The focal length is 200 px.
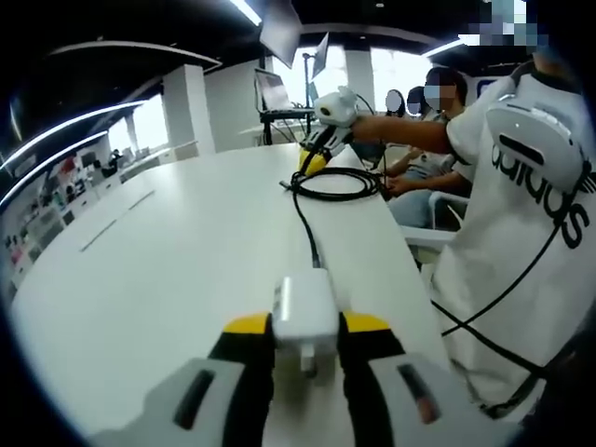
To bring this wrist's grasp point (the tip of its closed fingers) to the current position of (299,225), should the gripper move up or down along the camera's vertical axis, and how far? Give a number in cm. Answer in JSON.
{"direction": "up", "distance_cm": 4.6}

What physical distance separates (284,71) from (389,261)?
5420 mm

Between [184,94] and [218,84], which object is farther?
[218,84]

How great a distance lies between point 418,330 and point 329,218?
0.17 m

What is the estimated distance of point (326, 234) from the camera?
0.698 ft

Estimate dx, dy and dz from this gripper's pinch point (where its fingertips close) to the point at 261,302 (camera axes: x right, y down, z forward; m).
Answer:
(-0.030, 0.012, 0.018)

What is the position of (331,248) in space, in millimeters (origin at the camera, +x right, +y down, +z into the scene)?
(30, 26, 192)

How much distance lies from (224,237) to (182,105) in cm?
483.1

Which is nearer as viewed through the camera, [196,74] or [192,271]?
[192,271]

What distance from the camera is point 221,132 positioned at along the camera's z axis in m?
4.89

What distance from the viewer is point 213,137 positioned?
16.297 feet

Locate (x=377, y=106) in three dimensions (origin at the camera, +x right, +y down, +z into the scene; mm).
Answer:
(1975, -3021, 4212)

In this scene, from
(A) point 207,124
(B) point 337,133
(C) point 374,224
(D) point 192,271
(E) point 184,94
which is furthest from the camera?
(A) point 207,124

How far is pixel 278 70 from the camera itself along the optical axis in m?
3.90

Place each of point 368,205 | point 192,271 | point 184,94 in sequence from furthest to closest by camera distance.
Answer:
point 184,94, point 368,205, point 192,271

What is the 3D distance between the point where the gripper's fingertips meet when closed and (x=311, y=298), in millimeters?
28

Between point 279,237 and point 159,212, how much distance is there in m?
0.28

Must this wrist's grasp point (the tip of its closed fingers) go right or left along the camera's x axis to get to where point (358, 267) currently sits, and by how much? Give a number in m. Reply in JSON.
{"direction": "right", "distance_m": 0.053}

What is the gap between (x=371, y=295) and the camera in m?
0.14

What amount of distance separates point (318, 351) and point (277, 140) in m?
2.50

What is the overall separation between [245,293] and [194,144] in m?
4.32

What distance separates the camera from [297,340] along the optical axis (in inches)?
3.15

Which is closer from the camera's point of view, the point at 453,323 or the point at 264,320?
the point at 264,320

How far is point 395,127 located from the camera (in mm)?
353

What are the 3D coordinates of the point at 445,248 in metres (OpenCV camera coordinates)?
(0.318, 0.058, 0.346)

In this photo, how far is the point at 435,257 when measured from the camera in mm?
439

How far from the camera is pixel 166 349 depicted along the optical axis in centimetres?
9.8
